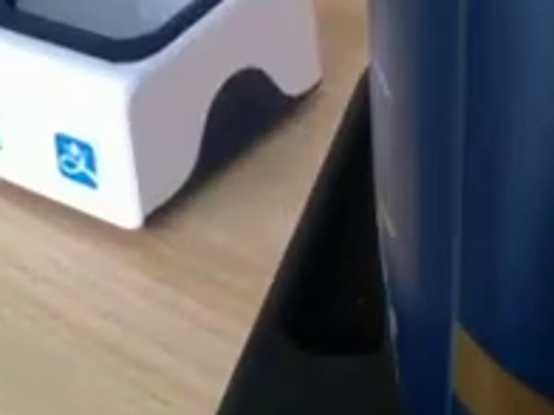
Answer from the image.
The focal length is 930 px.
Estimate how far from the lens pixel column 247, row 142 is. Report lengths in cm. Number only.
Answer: 36
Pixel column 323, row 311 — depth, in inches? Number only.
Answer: 3
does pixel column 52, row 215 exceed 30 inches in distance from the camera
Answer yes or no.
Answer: no
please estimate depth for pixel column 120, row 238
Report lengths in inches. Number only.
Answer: 13
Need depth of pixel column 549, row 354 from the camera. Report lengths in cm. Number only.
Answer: 6
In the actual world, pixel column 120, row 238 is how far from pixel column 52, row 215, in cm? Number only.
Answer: 3
